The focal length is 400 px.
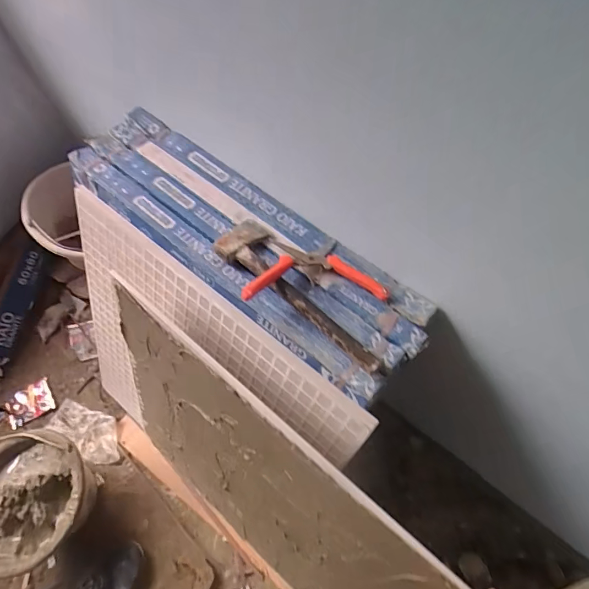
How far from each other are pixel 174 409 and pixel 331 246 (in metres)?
0.402

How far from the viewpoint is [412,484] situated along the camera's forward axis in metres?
0.923

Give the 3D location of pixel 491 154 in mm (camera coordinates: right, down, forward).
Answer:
(273, -194, 557)

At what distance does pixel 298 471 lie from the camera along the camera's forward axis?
497 millimetres

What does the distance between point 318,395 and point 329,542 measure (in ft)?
0.735

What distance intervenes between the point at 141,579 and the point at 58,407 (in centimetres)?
46.1

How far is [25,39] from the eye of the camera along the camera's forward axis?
760 millimetres

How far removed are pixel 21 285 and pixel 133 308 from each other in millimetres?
710

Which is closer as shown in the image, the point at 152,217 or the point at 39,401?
the point at 152,217

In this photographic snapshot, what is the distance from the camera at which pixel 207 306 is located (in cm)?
57.8

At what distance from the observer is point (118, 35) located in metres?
0.566

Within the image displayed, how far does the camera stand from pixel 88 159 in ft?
2.138

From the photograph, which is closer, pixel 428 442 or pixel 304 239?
pixel 304 239

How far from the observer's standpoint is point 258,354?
21.80 inches

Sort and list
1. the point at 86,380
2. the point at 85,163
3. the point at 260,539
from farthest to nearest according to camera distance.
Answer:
the point at 86,380, the point at 260,539, the point at 85,163

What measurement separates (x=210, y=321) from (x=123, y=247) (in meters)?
0.197

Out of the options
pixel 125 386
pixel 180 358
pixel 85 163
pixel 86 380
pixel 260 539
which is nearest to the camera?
pixel 180 358

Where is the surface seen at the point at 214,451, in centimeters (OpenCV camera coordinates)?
(-13.5, 26.5, 68.0)

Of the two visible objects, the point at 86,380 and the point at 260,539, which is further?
the point at 86,380

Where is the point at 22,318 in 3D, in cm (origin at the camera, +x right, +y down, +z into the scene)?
(-72.2, 6.4, 106.5)

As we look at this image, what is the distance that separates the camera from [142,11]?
1.476 feet

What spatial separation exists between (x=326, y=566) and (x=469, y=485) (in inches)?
18.22

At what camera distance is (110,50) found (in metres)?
0.625
